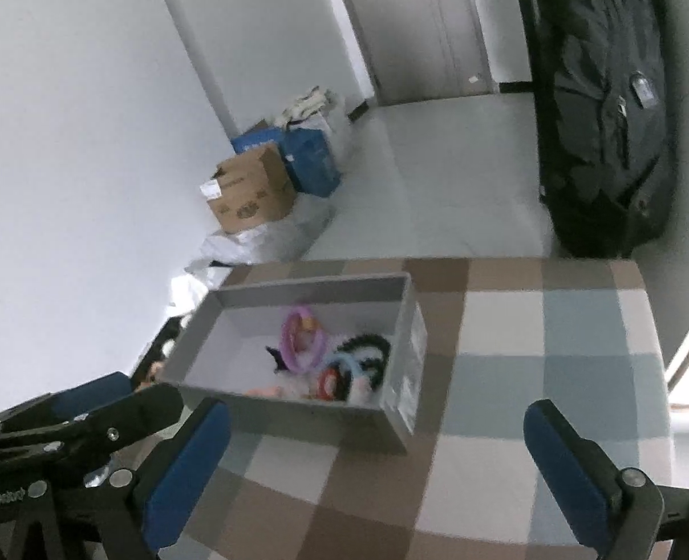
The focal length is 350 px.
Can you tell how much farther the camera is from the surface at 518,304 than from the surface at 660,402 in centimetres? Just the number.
10.5

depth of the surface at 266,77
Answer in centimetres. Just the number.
147.4

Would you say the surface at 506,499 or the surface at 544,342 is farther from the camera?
surface at 544,342

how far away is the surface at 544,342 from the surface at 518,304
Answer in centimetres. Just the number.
4.2

